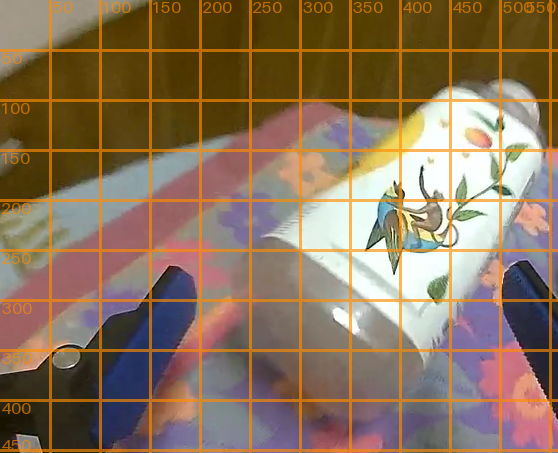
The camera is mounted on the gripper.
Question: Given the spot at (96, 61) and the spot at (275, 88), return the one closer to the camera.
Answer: The spot at (96, 61)

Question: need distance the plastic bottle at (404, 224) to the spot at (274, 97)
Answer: 0.354 metres

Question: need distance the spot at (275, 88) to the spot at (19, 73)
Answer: 0.303 metres

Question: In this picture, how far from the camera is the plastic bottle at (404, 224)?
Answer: 0.115 metres

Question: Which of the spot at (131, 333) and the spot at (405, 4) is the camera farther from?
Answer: The spot at (405, 4)

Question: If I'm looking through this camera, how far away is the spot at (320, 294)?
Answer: 0.103 metres

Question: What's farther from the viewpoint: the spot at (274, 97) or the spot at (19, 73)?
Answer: The spot at (274, 97)

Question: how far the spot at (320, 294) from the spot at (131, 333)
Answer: 0.047 metres

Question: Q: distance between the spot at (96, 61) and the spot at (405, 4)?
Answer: 0.635 metres

